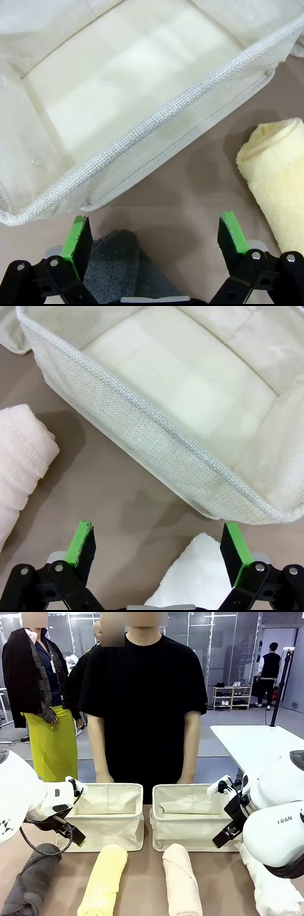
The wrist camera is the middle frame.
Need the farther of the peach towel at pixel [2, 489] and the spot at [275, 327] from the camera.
the spot at [275, 327]
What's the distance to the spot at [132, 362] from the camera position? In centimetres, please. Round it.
about 26 centimetres
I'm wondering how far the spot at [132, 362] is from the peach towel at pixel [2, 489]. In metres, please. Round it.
about 0.20 metres
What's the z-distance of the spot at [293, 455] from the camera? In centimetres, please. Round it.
about 18 centimetres
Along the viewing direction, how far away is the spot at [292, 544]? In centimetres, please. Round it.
about 26 centimetres
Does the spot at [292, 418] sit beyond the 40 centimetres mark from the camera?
no
